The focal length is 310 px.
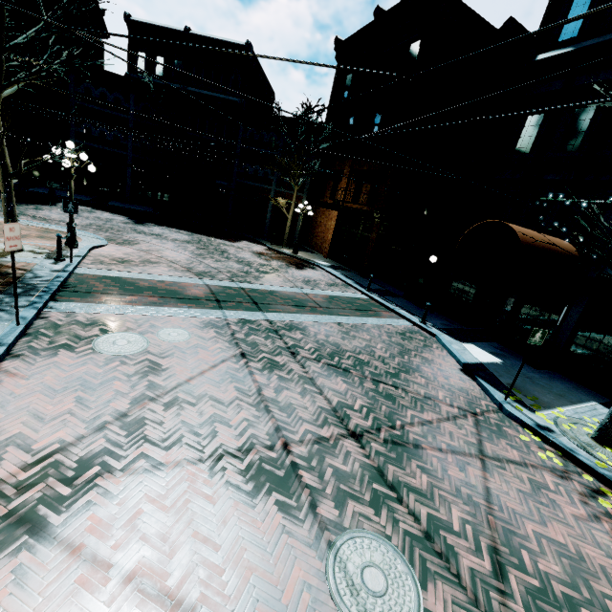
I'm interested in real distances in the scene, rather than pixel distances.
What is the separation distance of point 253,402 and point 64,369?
11.0 ft

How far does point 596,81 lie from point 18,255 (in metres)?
19.2

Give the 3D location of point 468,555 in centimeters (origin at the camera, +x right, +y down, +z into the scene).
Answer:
(202, 310, 381)

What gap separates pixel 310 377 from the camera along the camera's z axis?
6.93 meters

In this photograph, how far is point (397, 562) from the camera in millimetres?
3521

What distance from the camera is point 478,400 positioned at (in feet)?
25.2

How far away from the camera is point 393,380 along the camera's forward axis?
25.2 feet

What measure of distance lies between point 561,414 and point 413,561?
6544mm

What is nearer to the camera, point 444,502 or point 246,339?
point 444,502

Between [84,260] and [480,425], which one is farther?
[84,260]

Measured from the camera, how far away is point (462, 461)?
541 cm

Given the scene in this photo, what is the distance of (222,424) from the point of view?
16.3ft

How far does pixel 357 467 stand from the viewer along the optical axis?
475cm

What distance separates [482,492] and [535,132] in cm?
1308

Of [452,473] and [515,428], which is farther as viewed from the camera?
[515,428]

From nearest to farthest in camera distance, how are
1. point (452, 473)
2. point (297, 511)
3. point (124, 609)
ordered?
point (124, 609) → point (297, 511) → point (452, 473)

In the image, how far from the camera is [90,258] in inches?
444

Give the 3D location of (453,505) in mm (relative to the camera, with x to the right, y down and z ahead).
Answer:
(2158, 2912, 4469)

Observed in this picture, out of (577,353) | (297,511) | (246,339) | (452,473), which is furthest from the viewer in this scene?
(577,353)

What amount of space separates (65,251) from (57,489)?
10.4m

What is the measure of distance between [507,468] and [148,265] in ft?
41.6

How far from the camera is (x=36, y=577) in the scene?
2727 mm

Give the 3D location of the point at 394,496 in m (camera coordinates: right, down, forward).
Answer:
(1.27, 2.73, 4.38)
